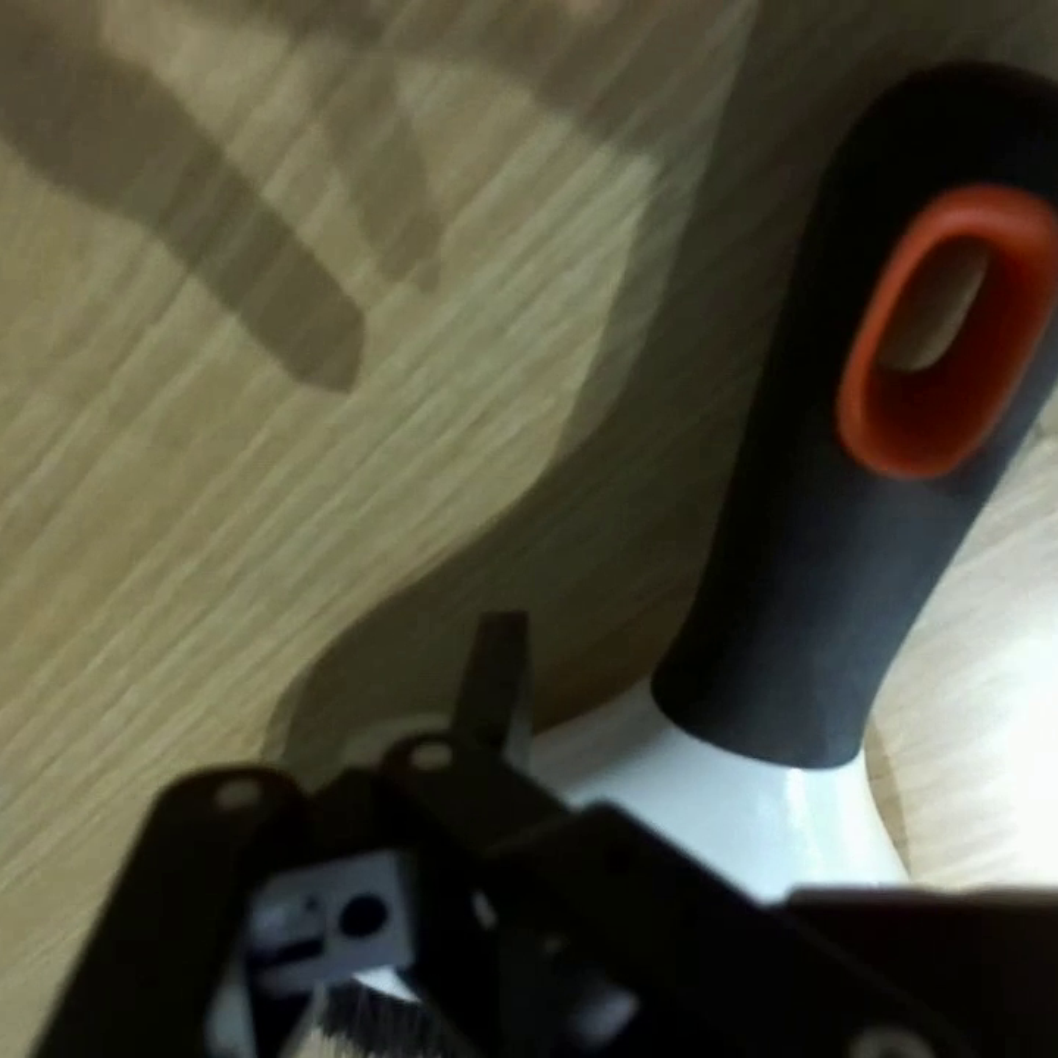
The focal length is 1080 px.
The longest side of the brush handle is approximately eleven centimetres.
